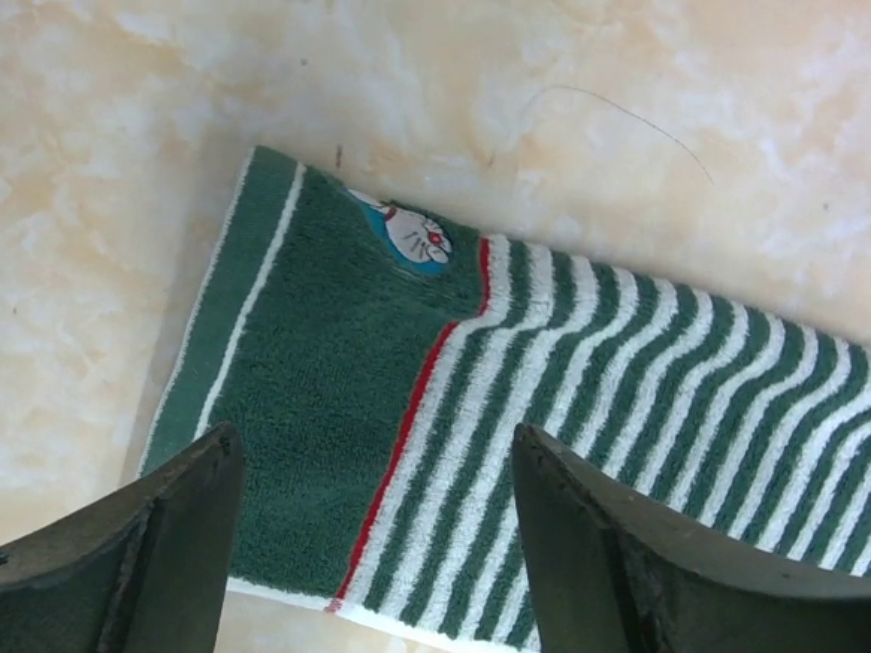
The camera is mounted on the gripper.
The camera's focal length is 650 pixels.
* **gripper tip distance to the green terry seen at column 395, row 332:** 88 mm.
